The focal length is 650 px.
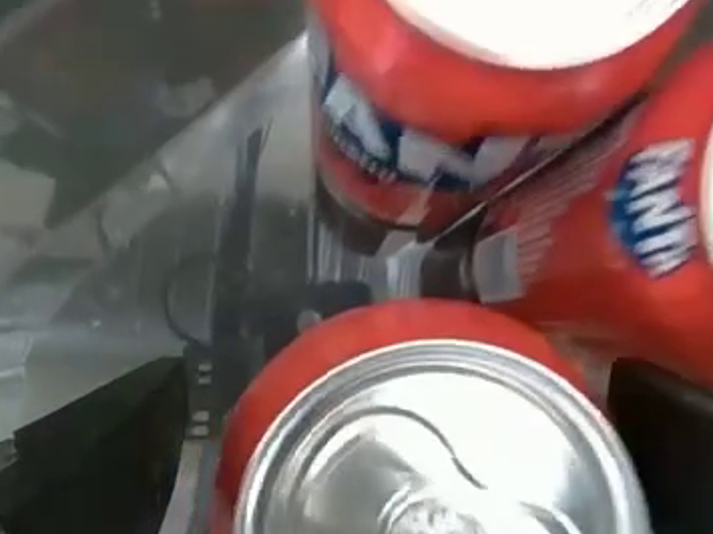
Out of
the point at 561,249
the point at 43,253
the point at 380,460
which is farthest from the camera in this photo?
the point at 43,253

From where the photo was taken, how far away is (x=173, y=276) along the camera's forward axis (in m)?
0.203

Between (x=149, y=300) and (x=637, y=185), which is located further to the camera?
(x=149, y=300)

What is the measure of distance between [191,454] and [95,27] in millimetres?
141

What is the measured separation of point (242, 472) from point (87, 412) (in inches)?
0.86

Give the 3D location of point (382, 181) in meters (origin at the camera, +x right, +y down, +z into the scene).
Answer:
(0.005, -0.018, 0.135)

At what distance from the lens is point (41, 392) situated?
19.8 centimetres

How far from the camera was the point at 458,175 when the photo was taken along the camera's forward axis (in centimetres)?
11.8

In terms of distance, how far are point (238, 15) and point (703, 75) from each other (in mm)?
157

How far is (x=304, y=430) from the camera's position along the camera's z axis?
0.269 ft

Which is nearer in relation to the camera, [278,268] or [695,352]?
[695,352]

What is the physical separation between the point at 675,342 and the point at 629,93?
0.037m

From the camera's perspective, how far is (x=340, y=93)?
113 mm

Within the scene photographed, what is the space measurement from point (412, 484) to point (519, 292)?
0.072 meters

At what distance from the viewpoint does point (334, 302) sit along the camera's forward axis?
201 millimetres

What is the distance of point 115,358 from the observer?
20.0 centimetres

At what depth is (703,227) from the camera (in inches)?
3.34

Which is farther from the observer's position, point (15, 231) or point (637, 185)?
point (15, 231)

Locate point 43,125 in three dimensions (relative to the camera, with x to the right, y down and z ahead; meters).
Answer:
(-0.102, -0.046, 0.207)

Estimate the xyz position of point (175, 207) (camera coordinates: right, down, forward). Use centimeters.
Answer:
(-5.8, -1.9, 20.6)

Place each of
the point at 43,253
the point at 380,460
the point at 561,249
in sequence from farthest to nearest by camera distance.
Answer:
1. the point at 43,253
2. the point at 561,249
3. the point at 380,460

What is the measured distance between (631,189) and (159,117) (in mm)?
156

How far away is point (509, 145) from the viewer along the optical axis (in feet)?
0.338
